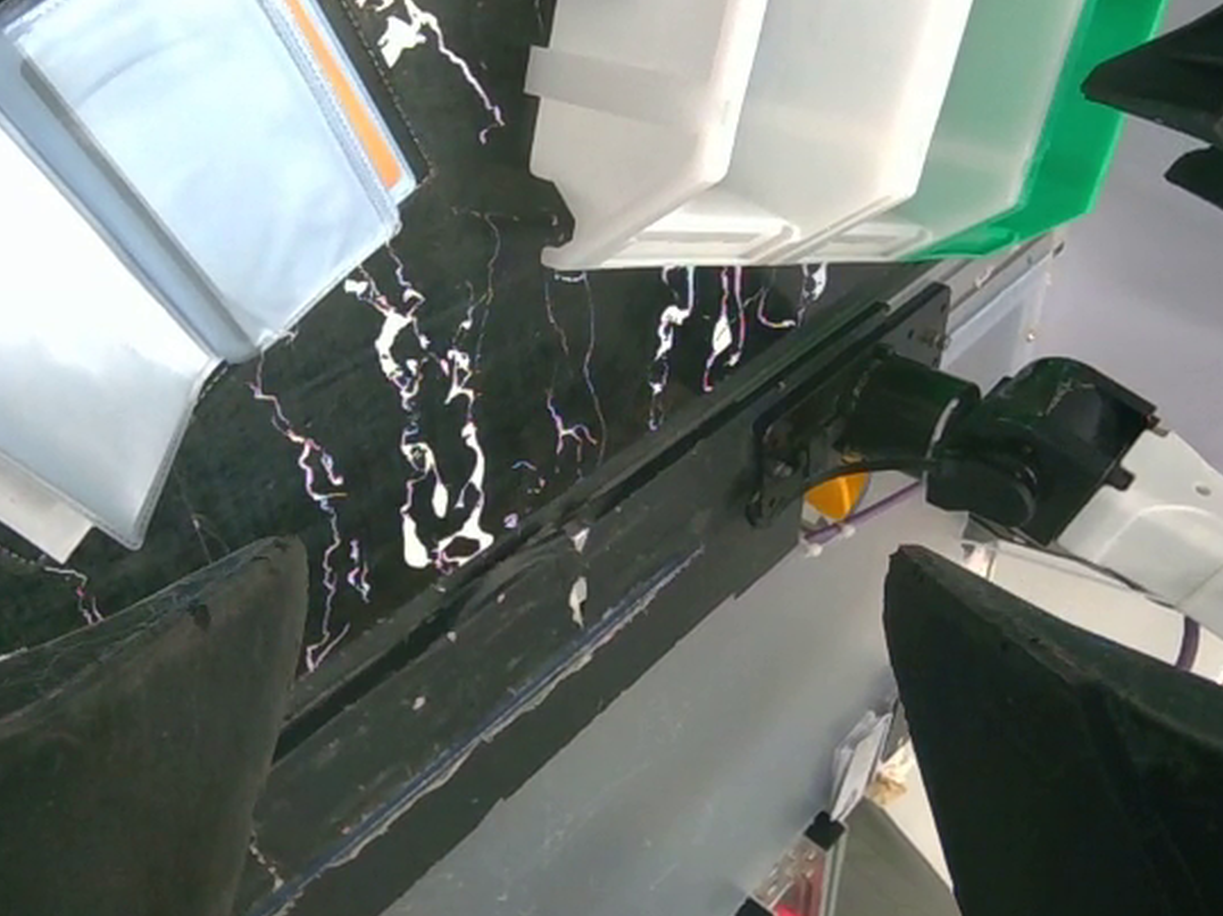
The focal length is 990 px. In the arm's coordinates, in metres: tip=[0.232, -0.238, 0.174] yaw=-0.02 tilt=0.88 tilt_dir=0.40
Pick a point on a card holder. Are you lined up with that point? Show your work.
Card holder: at (46, 228)
Going straight down, the gripper lands at: (137, 293)
Gap right in the picture ≈ -0.016 m
Gap up in the picture ≈ 0.021 m
Picture right, in the arm's axes = (cos(yaw), sin(yaw)) = (cos(-0.02), sin(-0.02)) = (1.000, -0.020)
Picture up, in the arm's axes = (-sin(yaw), cos(yaw)) = (0.020, 1.000)
Move = gap right · picture right + gap up · picture up = -0.016 · (1.000, -0.020) + 0.021 · (0.020, 1.000) = (-0.016, 0.021) m
Goal = tip + move = (0.232, -0.238) + (-0.016, 0.021) = (0.216, -0.217) m
Distance to move = √((-0.016)² + 0.021²) = 0.026 m
Lined up (within 0.02 m)? 0.026 ≥ 0.02, so no
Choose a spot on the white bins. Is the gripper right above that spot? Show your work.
White bins: at (728, 92)
Going straight down, the gripper lands at: (137, 293)
Gap right in the picture ≈ 0.135 m
Gap up in the picture ≈ 0.035 m
Picture right, in the arm's axes = (cos(yaw), sin(yaw)) = (cos(-0.02), sin(-0.02)) = (1.000, -0.020)
Picture up, in the arm's axes = (-sin(yaw), cos(yaw)) = (0.020, 1.000)
Move = gap right · picture right + gap up · picture up = 0.135 · (1.000, -0.020) + 0.035 · (0.020, 1.000) = (0.136, 0.032) m
Goal = tip + move = (0.232, -0.238) + (0.136, 0.032) = (0.368, -0.206) m
Distance to move = √(0.136² + 0.032²) = 0.140 m
Lined up (within 0.02 m)? 0.140 ≥ 0.02, so no
